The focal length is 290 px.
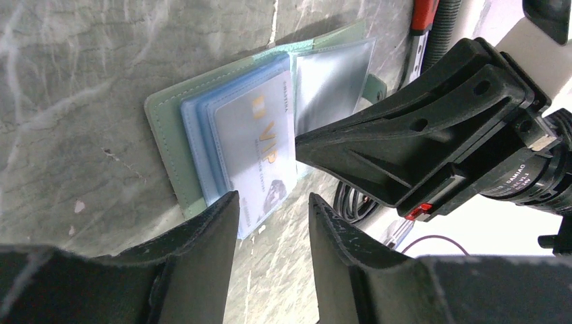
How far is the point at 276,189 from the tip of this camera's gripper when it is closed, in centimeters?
4.1

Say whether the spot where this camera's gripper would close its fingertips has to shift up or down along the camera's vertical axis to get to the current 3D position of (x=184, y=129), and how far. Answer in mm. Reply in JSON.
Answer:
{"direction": "up", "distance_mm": 33}

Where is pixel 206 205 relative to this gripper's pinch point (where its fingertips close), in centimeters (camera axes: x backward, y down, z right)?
(-1.3, 0.6, -3.8)

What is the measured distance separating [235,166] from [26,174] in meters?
0.081

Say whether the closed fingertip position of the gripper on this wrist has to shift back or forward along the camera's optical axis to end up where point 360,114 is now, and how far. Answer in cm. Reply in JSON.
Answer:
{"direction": "forward", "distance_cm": 3.4}

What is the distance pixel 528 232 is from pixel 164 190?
2.618 ft

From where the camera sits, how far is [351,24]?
0.679 ft

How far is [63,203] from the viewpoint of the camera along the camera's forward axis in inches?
4.19

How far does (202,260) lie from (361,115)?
5.39 inches

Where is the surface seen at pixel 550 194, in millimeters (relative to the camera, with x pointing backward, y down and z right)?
(-178, 19, 164)

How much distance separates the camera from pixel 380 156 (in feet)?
0.601

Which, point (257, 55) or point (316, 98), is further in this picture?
point (316, 98)

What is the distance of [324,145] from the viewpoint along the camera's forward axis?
0.182 m

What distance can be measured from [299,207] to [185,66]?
0.160 metres

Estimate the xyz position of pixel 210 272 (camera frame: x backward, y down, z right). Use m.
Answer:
(-0.088, 0.033, -0.022)

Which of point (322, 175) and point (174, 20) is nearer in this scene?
point (174, 20)

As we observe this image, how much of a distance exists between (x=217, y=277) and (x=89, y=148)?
0.218 ft

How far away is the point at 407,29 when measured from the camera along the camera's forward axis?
287 mm

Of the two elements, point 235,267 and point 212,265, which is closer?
point 212,265

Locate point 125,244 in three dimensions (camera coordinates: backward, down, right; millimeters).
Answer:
(-133, 37, -73)

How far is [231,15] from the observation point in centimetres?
13.1

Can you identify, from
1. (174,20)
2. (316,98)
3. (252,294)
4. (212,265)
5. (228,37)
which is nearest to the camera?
(212,265)

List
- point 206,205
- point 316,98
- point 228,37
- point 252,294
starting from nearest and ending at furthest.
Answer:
1. point 228,37
2. point 206,205
3. point 316,98
4. point 252,294

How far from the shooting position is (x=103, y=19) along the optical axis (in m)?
0.095

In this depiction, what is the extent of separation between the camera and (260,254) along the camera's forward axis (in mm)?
231

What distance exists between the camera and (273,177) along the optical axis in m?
0.181

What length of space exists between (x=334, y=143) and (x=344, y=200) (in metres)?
0.146
